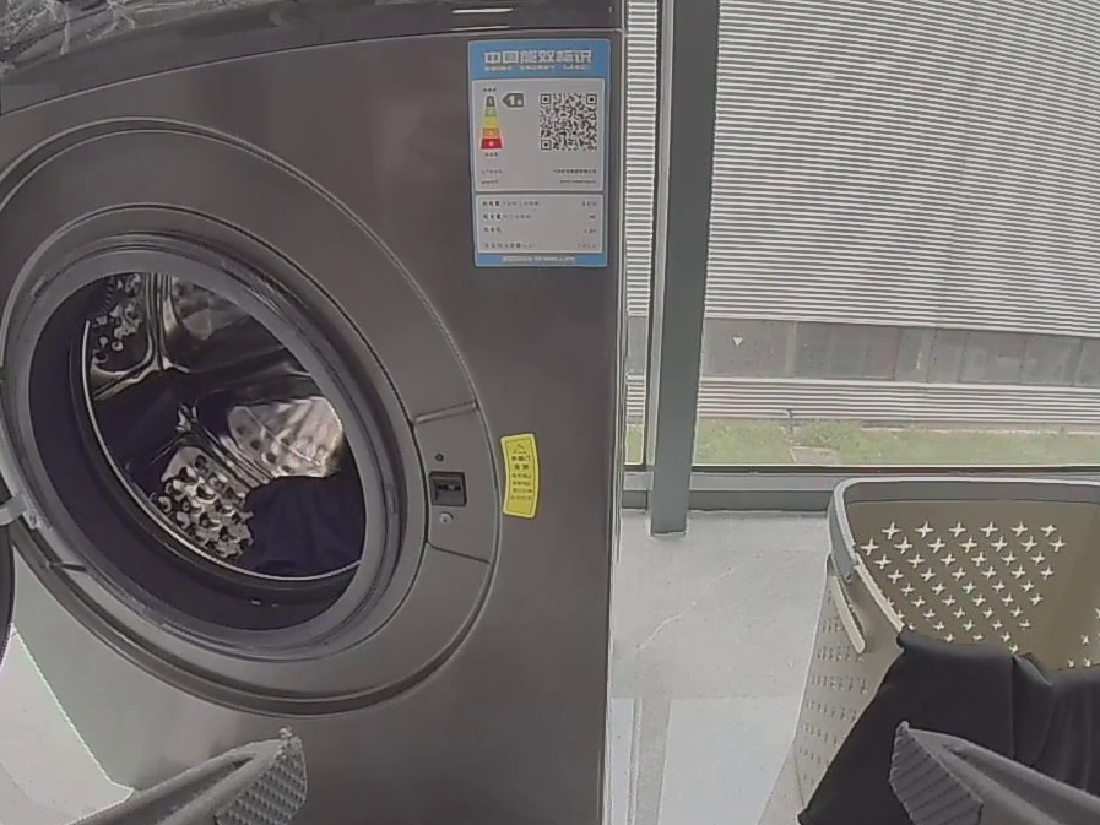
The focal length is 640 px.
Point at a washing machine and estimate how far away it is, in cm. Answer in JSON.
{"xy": [238, 162], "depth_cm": 29.8}
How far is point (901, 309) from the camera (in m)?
1.114
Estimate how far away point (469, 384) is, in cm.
34.6
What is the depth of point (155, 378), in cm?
65.0
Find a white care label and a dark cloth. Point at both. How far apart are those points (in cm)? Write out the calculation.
White care label: pixel (541, 96), depth ≈ 27.6 cm
Dark cloth: pixel (1072, 723), depth ≈ 38.7 cm
Offset in the image plane ≈ 54.9 cm
Depth offset = 38.7 - 27.6 = 11.1 cm
Straight-line distance = sqrt(offset in the image plane^2 + depth offset^2) = sqrt(54.9^2 + 11.1^2) = 56.0 cm
